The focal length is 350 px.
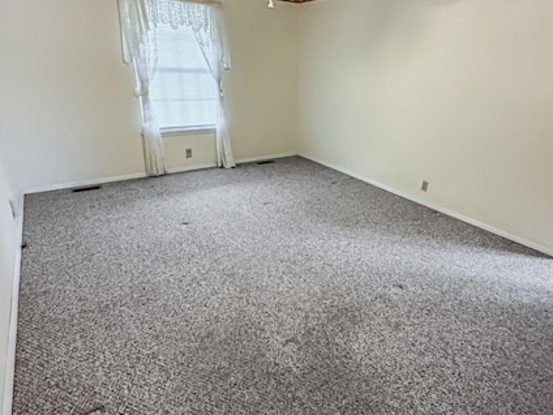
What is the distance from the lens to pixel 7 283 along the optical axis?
7.42 ft

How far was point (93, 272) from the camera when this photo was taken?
2590 millimetres

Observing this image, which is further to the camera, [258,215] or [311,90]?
[311,90]

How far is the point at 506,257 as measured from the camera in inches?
100

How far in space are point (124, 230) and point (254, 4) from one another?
3224 millimetres

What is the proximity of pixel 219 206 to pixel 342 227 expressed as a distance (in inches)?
49.8

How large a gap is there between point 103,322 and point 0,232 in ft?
3.10

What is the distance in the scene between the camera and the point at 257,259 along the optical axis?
268 centimetres

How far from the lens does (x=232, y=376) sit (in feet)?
5.55

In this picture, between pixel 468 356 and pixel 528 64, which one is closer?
pixel 468 356

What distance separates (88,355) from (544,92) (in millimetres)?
3389

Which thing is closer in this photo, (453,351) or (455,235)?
(453,351)

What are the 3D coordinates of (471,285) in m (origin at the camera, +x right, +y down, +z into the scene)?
(1.34, 0.53, 2.24)

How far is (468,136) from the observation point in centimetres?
300

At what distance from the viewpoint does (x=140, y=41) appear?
3.97m

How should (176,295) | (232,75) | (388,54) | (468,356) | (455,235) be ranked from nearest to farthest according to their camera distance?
(468,356)
(176,295)
(455,235)
(388,54)
(232,75)

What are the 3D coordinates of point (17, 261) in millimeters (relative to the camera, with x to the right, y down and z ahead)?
(-1732, 365, 2708)

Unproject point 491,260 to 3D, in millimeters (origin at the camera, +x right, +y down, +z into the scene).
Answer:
(1679, 411, 2523)

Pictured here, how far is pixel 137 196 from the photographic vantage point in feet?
12.8

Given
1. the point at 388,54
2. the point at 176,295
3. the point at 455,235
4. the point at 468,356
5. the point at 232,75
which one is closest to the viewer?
the point at 468,356

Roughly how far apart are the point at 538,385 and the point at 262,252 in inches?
74.4

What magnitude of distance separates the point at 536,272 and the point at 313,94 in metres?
3.56

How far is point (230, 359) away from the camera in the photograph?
70.5 inches
